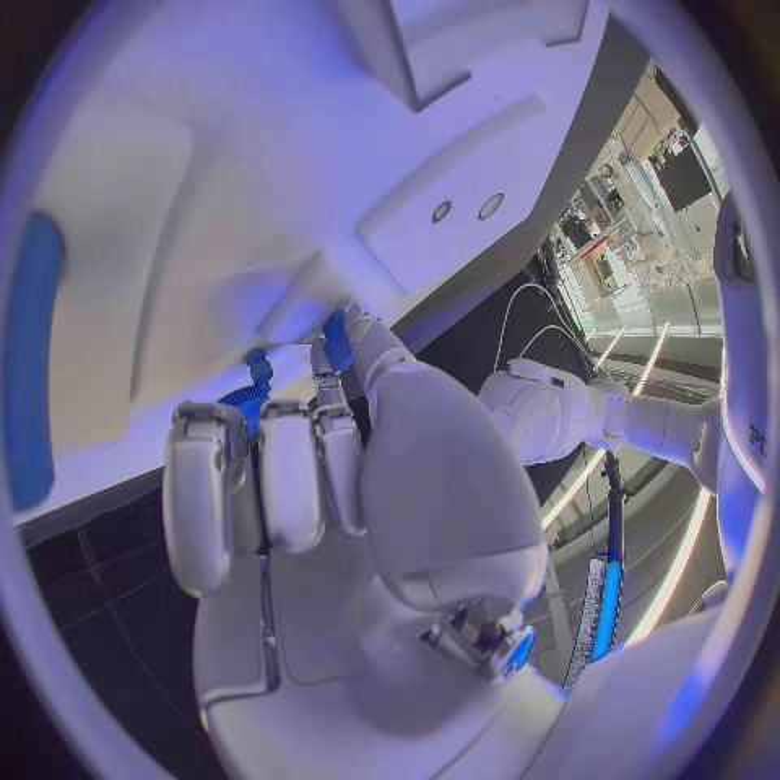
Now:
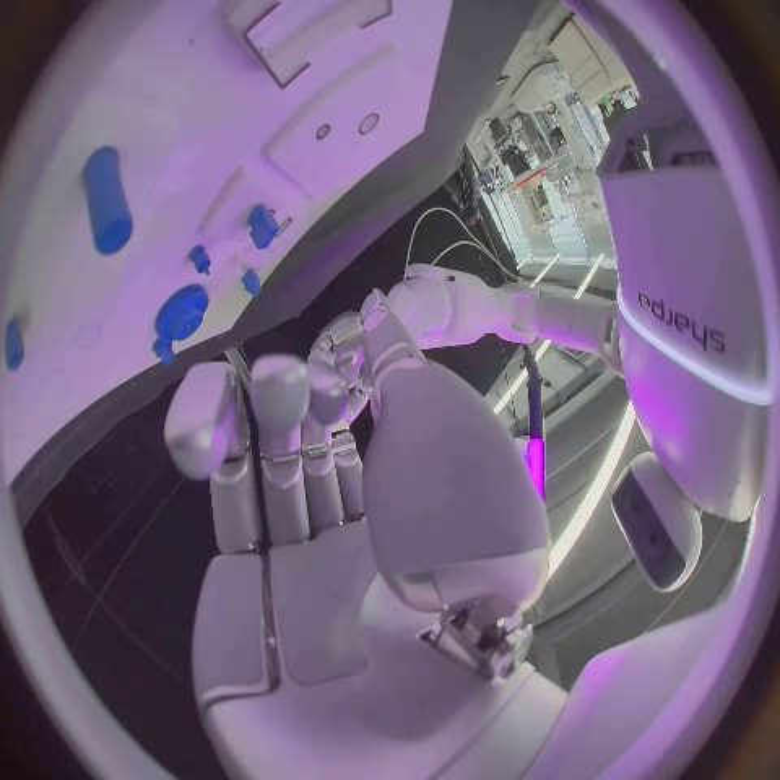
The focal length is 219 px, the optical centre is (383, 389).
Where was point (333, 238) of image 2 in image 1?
[416, 329]
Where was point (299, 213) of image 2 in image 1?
[387, 310]
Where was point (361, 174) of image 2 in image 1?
[461, 265]
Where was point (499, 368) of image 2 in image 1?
[568, 460]
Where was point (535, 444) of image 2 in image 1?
[613, 566]
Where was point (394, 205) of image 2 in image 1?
[478, 293]
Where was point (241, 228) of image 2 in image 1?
[313, 333]
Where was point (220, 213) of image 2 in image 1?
[284, 313]
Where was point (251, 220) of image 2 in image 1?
[329, 322]
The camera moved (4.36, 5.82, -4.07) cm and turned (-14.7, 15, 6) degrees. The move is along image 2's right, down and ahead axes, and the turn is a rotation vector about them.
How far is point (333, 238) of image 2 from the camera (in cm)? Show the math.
In image 1: (416, 329)
Lens distortion: too large to triangulate
Depth ≈ 37.3 cm
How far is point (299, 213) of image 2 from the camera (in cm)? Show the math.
In image 1: (387, 310)
Lens distortion: too large to triangulate
Depth ≈ 20.8 cm
